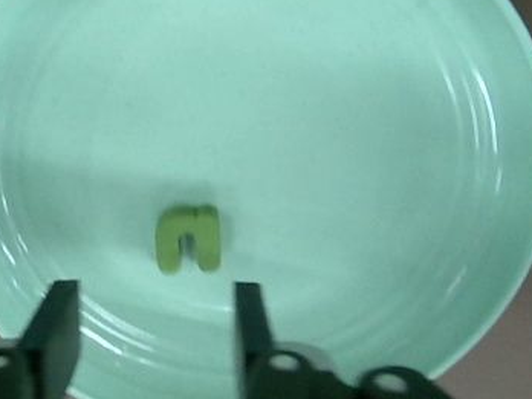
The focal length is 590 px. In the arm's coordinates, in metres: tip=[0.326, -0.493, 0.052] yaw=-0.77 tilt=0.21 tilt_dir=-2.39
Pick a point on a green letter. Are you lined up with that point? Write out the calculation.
Green letter: at (187, 220)
Where the gripper would land: (163, 247)
Gap right in the image ≈ 0.009 m
Gap up in the image ≈ 0.010 m
Image right, in the arm's axes = (cos(yaw), sin(yaw)) = (cos(-0.77), sin(-0.77)) = (0.718, -0.696)
Image up, in the arm's axes = (-sin(yaw), cos(yaw)) = (0.696, 0.718)
Move = gap right × image right + gap up × image up = 0.009 × (0.718, -0.696) + 0.010 × (0.696, 0.718) = (0.013, 0.001) m
New position = tip + move = (0.326, -0.493) + (0.013, 0.001) = (0.339, -0.492) m
Length of the move = √(0.013² + 0.001²) = 0.013 m
Lined up (within 0.02 m)? 0.013 < 0.02, so yes
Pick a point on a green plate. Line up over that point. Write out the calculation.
Green plate: at (309, 12)
Where the gripper would land: (163, 247)
Gap right in the image ≈ 0.049 m
Gap up in the image ≈ 0.081 m
Image right, in the arm's axes = (cos(yaw), sin(yaw)) = (cos(-0.77), sin(-0.77)) = (0.718, -0.696)
Image up, in the arm's axes = (-sin(yaw), cos(yaw)) = (0.696, 0.718)
Move = gap right × image right + gap up × image up = 0.049 × (0.718, -0.696) + 0.081 × (0.696, 0.718) = (0.092, 0.024) m
New position = tip + move = (0.326, -0.493) + (0.092, 0.024) = (0.418, -0.469) m
Length of the move = √(0.092² + 0.024²) = 0.095 m
Lined up already (within 0.02 m)? 0.095 ≥ 0.02, so no
